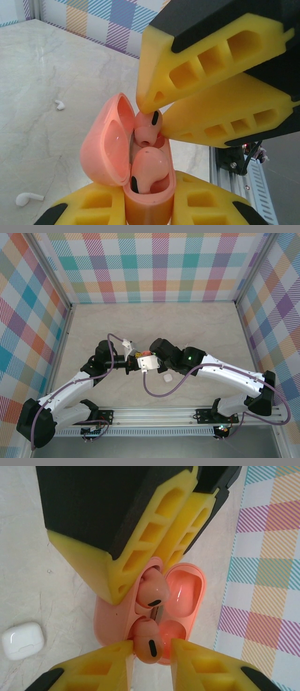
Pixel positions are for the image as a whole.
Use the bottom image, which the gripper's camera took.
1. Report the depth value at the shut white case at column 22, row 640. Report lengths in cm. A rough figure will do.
Looks like 24 cm.
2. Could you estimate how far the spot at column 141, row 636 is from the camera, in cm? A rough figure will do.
About 9 cm from the camera.
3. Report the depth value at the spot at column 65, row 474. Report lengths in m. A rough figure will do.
About 0.06 m.
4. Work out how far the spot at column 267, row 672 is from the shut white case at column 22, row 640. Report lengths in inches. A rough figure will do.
Approximately 24 in.
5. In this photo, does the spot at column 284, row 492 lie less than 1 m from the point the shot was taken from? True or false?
true
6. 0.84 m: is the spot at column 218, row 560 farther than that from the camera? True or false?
false
